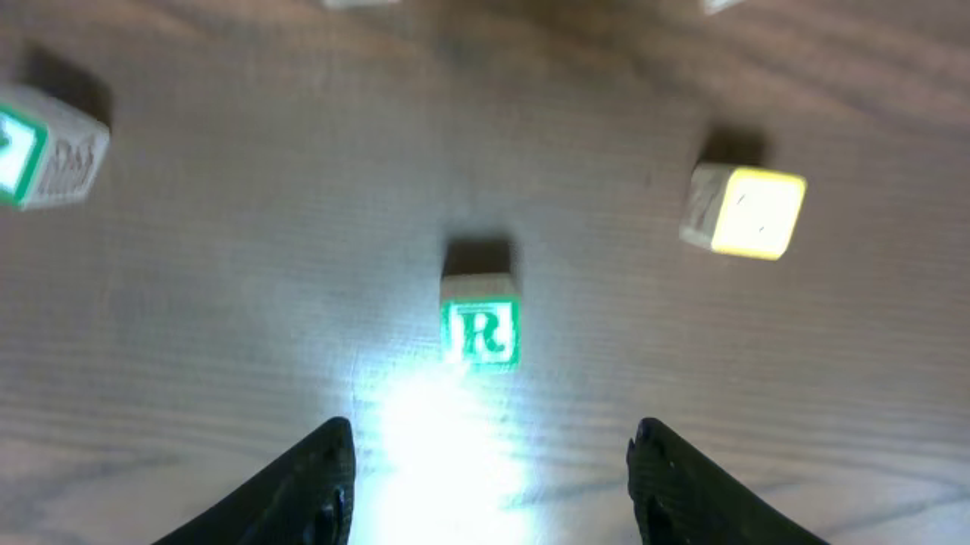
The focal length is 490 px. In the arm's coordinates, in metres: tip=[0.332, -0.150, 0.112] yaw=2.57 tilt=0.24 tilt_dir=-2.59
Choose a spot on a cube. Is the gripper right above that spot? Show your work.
Cube: at (746, 197)
Where the gripper would land: (461, 305)
Error right in the picture ≈ 0.106 m
Error up in the picture ≈ 0.041 m
Picture right, in the arm's axes = (cos(yaw), sin(yaw)) = (cos(2.57), sin(2.57)) = (-0.841, 0.541)
Picture up, in the arm's axes = (-sin(yaw), cos(yaw)) = (-0.541, -0.841)
Move = error right * picture right + error up * picture up = 0.106 * (-0.841, 0.541) + 0.041 * (-0.541, -0.841) = (-0.111, 0.023) m
Target = tip + move = (0.332, -0.150) + (-0.111, 0.023) = (0.221, -0.127) m
Length of the move = sqrt((-0.111)^2 + 0.023^2) = 0.113 m
Lined up (within 0.02 m)? 0.113 >= 0.02, so no
